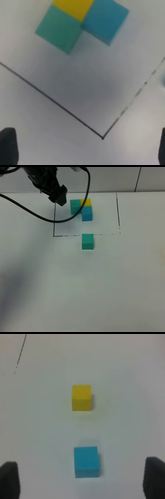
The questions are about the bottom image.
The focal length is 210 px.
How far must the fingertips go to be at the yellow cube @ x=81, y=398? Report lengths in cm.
About 31.4 cm.
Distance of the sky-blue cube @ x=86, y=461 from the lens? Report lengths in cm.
About 34.1 cm.
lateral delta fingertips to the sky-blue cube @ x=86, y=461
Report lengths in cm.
Right by 2.5 cm.
